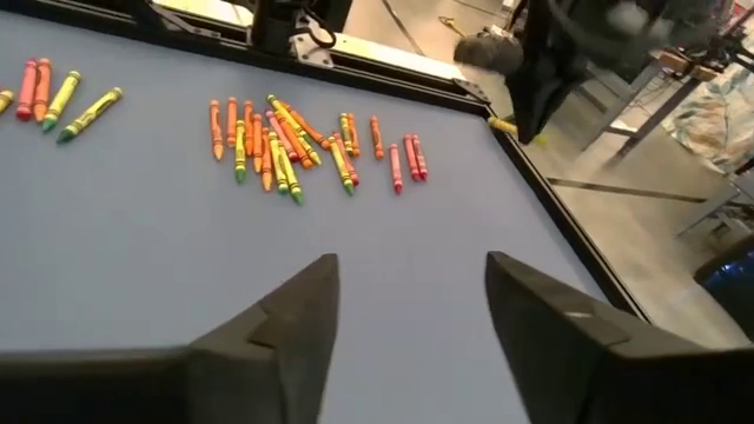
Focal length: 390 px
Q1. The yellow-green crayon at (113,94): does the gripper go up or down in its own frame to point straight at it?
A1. You'd move up.

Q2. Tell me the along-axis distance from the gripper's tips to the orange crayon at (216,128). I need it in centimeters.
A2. 29.5 centimeters in the pointing direction.

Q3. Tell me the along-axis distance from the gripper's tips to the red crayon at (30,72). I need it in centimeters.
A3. 27.1 centimeters in the pointing direction.

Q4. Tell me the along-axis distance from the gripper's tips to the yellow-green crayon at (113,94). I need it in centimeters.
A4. 28.4 centimeters in the pointing direction.

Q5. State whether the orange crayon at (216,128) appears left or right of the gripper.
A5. My answer: left.

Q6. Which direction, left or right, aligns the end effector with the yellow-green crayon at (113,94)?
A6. That's left.

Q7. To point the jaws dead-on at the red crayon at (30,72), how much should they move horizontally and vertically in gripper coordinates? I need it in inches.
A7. Move 12.8 inches left and 2.0 inches up.

